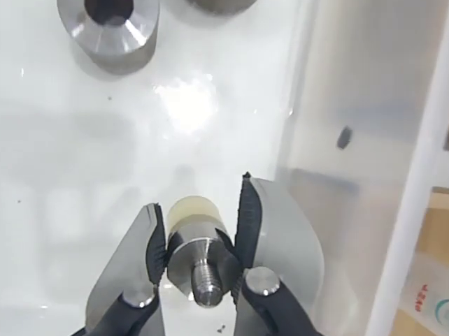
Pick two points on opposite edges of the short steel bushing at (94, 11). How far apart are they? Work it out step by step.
Real size ≈ 3.7 cm
Opposite edges: (58, 11), (159, 11)
Size in pixels = 159 - 58 = 101 px
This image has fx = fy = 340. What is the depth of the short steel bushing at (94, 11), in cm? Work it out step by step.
Depth = focal length · real size / size in pixels = 340 · 3.7 / 101 = 12.5 cm
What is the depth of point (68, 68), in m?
0.172
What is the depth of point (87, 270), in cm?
19.9
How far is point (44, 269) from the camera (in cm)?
19.5
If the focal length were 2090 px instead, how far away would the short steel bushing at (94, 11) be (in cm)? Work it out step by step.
Depth = focal length · real size / size in pixels = 2090 · 3.7 / 101 = 76.6 cm
